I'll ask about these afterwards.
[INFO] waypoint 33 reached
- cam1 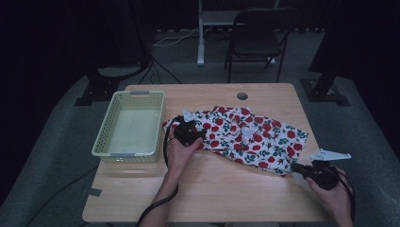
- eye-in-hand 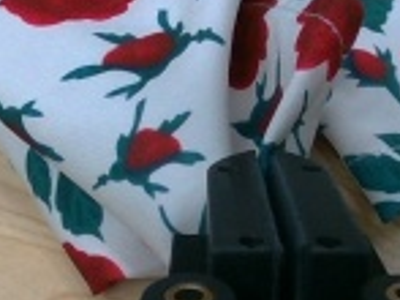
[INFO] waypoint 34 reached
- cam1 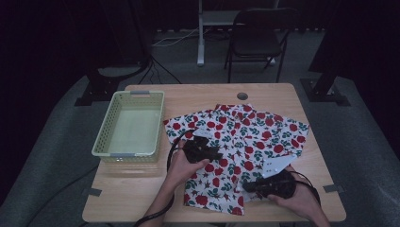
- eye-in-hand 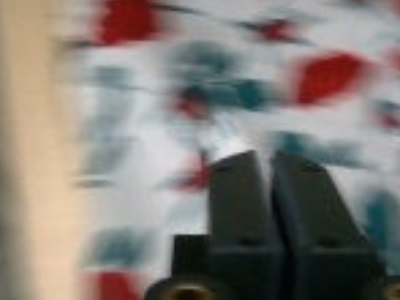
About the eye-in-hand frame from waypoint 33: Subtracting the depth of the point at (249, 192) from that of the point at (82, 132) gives 4.0 centimeters.
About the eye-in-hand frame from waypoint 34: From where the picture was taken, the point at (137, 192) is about 19.9 centimeters away.
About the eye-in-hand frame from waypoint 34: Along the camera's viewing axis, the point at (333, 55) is 21.9 centimeters out.
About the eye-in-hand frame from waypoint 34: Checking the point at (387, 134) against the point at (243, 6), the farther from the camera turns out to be the point at (243, 6).
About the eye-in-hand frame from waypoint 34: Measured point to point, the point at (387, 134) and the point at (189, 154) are 6.7 centimeters apart.
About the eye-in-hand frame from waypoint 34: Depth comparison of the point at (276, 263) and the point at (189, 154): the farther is the point at (189, 154).
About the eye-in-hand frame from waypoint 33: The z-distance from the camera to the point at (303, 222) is 8.1 centimeters.
